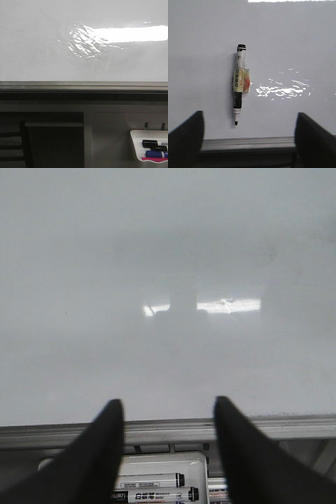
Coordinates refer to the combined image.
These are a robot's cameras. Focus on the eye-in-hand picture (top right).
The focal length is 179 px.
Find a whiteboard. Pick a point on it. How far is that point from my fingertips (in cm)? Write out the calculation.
Where the fingertips would meet: pixel (249, 124), depth ≈ 11.6 cm
Whiteboard: pixel (308, 48), depth ≈ 33.4 cm
Forward = object depth − fingertip depth = 33.4 − 11.6 = 21.8 cm
Right of the fingertips ≈ 10.8 cm
Down from the fingertips ≈ -7.9 cm
Distance = √(forward² + right² + down²) = √(21.8² + 10.8² + (-7.9)²) = 25.6 cm
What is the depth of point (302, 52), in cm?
33.3
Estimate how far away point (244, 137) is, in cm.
32.0
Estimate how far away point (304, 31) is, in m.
0.334
